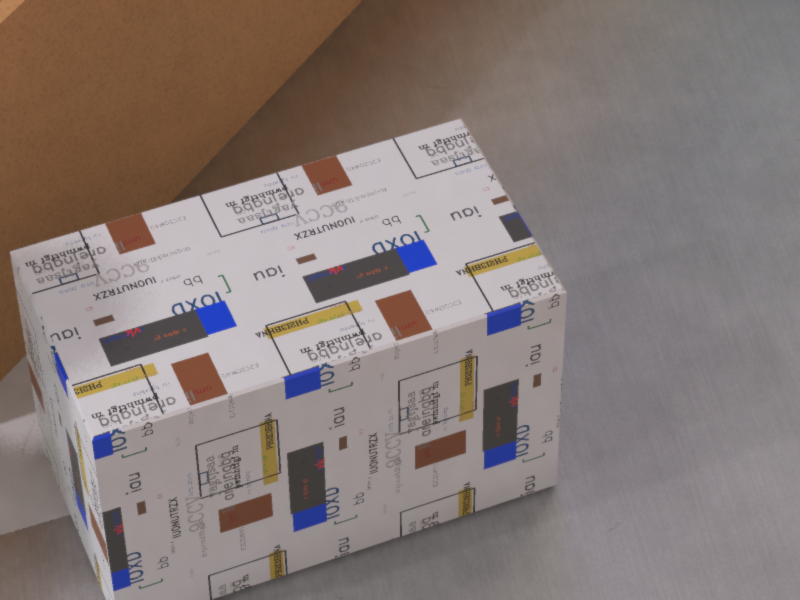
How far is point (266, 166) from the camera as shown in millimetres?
853

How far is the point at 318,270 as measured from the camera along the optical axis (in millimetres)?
715

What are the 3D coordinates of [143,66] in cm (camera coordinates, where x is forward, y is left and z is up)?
(79.4, 7.3, 6.6)

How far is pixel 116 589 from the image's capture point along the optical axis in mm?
725

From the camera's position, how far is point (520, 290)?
2.328 ft

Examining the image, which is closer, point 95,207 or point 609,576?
point 609,576

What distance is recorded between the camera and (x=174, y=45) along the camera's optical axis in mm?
805

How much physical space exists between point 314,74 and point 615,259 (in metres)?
0.120

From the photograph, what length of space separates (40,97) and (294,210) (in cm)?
7.9

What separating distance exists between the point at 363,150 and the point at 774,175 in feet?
0.531

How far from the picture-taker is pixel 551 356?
727mm

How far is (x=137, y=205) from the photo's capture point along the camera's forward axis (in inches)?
32.48

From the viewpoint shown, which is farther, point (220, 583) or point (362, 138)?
point (362, 138)

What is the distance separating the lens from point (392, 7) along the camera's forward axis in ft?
2.952

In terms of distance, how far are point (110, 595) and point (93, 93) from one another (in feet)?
0.463

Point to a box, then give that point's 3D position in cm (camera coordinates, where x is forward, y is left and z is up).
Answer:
[294, 366], at (69.3, 2.6, -1.6)

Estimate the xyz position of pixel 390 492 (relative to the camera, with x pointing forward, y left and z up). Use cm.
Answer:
(74.1, 0.3, -5.1)
